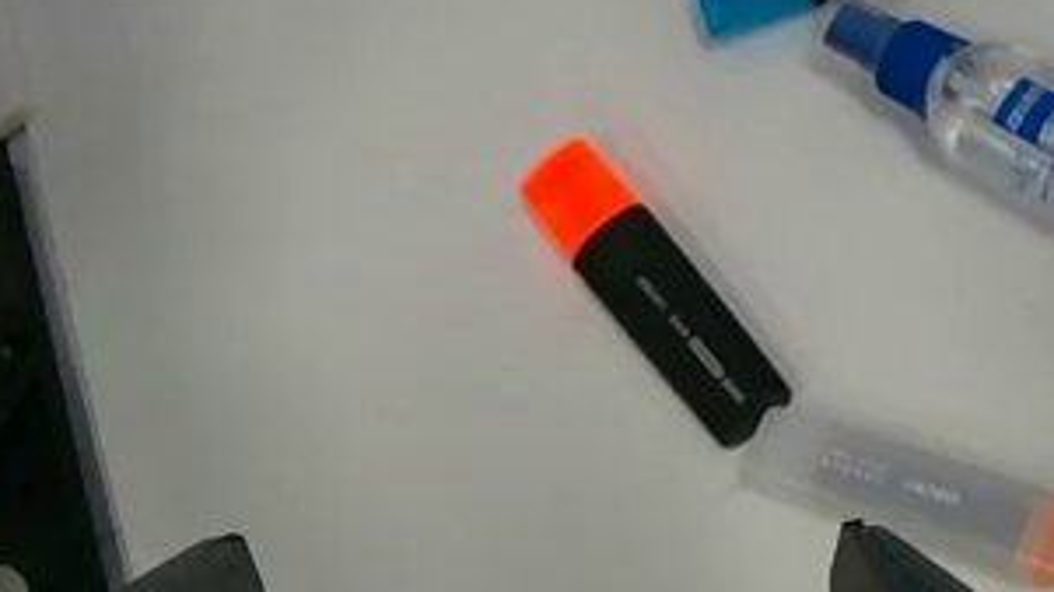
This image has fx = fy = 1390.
1. Give me the depth of the orange stub near x=572, y=187.
Approximately 0.403 meters.
2. 0.011 meters of clearance, enough for the orange stub near x=572, y=187?
No.
